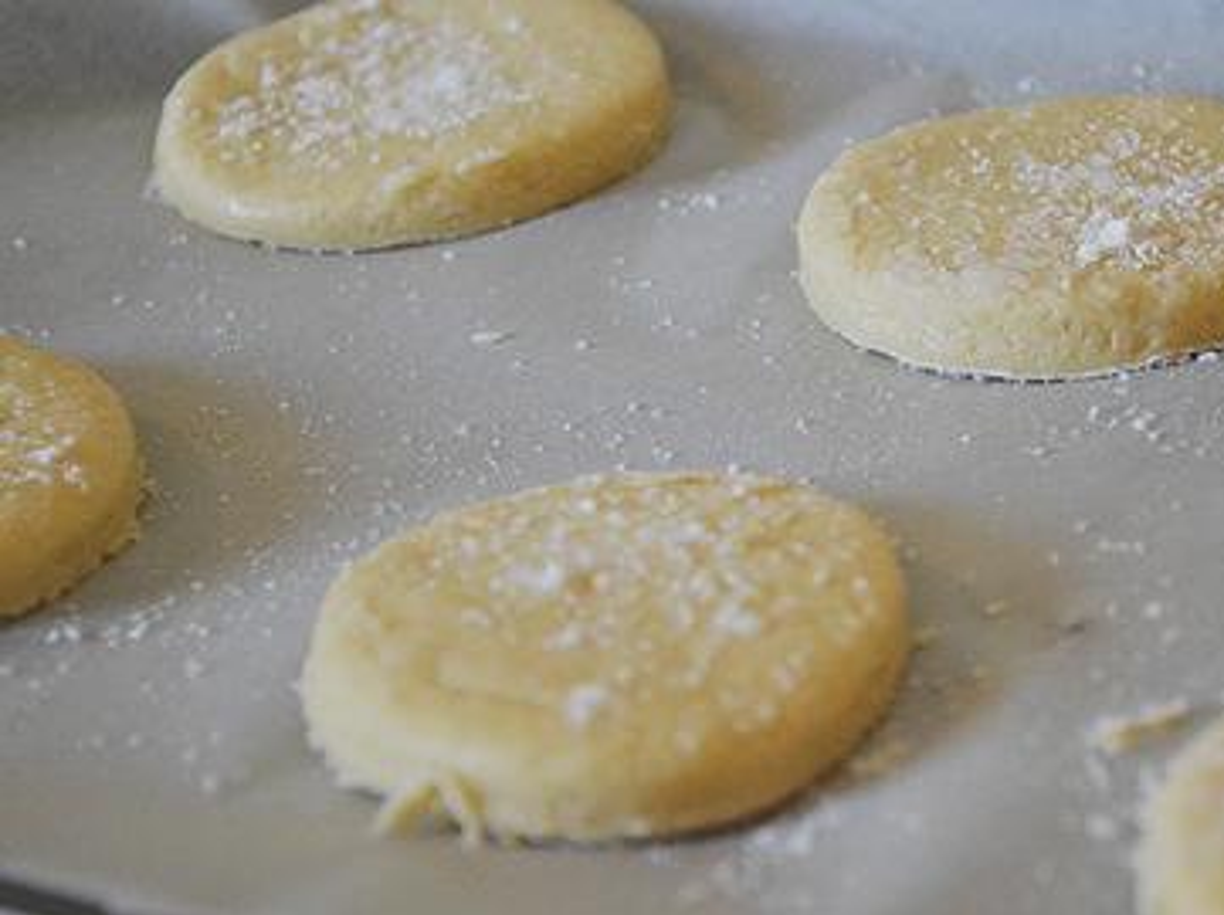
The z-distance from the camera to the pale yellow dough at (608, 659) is 37.3 cm.
